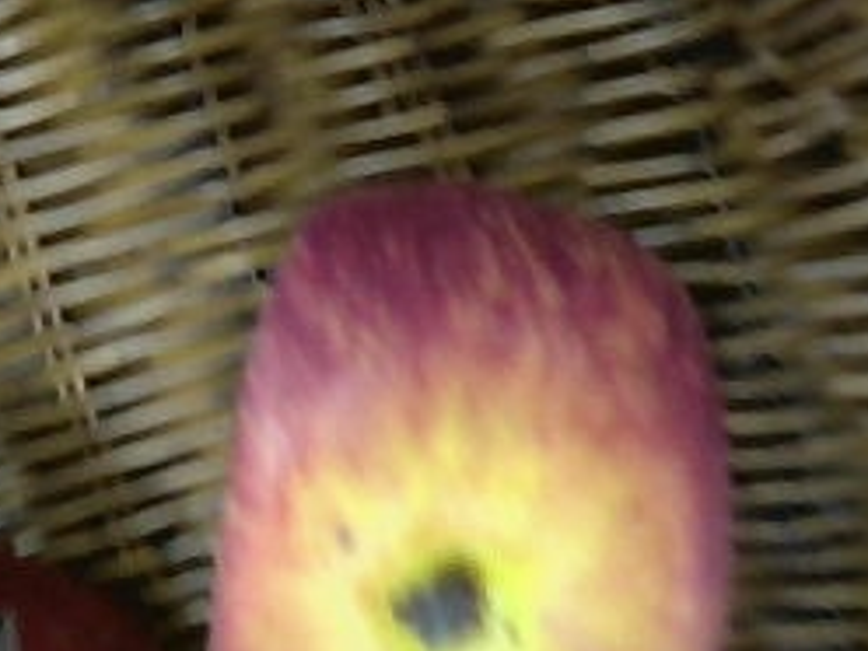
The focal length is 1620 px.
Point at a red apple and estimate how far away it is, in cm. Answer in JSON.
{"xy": [470, 575], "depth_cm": 16.7}
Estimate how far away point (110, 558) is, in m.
0.240
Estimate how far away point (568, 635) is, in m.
0.167
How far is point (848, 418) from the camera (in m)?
0.223
